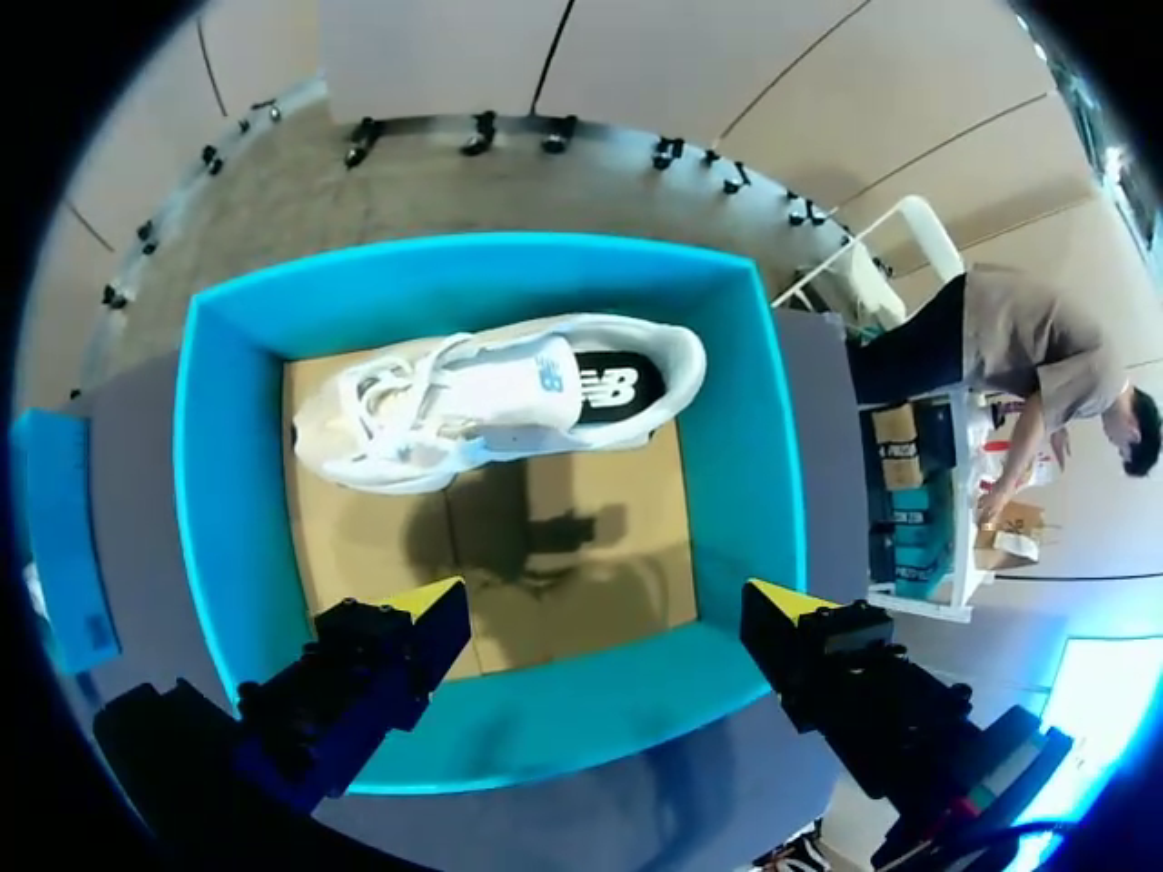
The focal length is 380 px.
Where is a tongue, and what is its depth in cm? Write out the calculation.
Location: (518, 386)
Endpoints: (442, 376), (580, 384)
Apparent size = sqrt((580 - 442)^2 + (384 - 376)^2) = 138 px
Real size ≈ 8.4 cm
Depth = focal length * real size / apparent size = 380 * 8.4 / 138 = 23.1 cm
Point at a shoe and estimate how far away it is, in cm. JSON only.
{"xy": [433, 409], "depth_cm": 19.8}
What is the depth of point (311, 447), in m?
0.19
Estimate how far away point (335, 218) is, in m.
0.90
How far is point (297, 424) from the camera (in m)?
0.19
